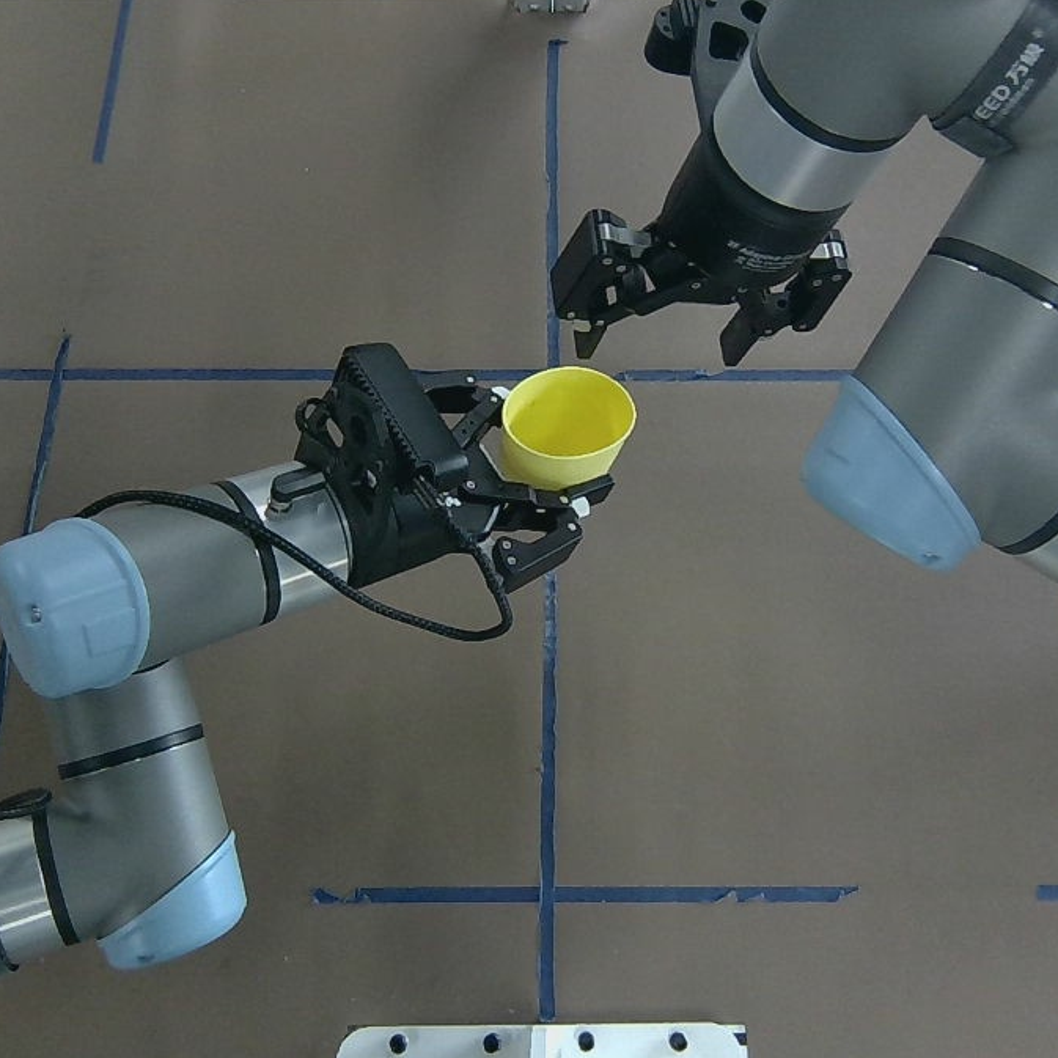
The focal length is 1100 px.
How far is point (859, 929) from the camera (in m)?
0.75
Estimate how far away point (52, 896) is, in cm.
54.4
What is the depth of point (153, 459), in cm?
86.7
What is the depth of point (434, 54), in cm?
102.0
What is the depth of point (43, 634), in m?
0.47
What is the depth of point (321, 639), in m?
0.82
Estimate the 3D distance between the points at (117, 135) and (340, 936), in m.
0.71
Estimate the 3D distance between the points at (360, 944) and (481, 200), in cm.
60.7
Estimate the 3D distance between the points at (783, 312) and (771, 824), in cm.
37.2
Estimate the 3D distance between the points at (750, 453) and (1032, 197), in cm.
48.9
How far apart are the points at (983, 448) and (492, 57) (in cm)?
77.5
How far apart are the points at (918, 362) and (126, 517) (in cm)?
35.0
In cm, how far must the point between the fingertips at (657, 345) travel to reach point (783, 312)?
7.5
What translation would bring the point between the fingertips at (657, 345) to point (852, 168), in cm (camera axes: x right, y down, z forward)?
6.6, -4.4, -18.8
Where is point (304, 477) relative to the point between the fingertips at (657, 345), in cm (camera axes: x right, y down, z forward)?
-17.9, 8.0, -10.7
